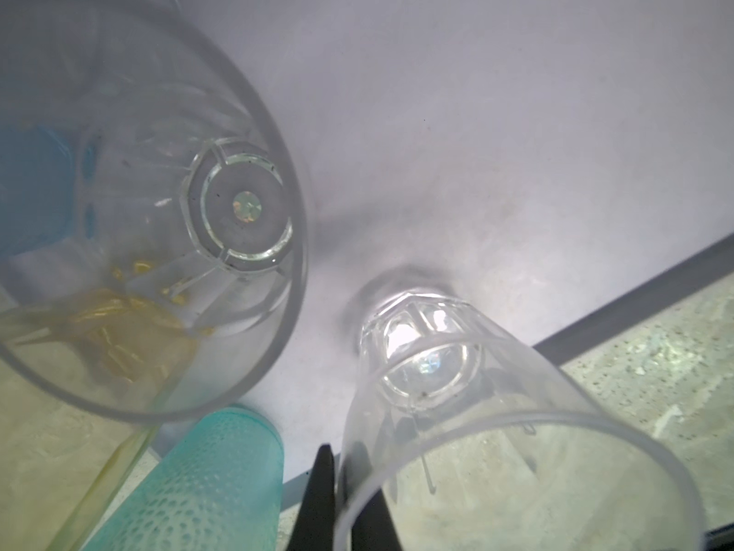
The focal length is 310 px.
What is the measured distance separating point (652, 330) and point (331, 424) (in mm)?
172

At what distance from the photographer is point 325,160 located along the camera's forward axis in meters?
0.140

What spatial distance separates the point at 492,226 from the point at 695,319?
11.2 centimetres

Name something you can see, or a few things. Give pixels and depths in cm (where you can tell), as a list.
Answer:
- small clear glass (453, 406)
- teal tumbler (200, 487): 12.1 cm

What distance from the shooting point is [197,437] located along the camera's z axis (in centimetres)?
15.2

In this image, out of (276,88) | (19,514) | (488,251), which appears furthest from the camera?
(19,514)

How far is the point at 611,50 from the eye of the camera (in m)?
0.132

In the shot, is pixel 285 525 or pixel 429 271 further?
pixel 285 525

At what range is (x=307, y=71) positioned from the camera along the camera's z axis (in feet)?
0.428

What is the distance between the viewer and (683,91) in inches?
5.39

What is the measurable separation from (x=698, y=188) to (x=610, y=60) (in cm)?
6.5

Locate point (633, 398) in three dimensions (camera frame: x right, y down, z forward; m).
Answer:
(0.141, 0.062, 0.178)

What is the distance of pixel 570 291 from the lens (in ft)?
0.519

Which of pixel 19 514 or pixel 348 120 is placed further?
pixel 19 514

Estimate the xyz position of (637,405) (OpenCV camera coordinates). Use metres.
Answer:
(0.144, 0.066, 0.179)

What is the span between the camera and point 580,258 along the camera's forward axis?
15.4cm

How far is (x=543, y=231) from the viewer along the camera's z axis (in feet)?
0.493

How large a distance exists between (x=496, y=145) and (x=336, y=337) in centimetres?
11.2
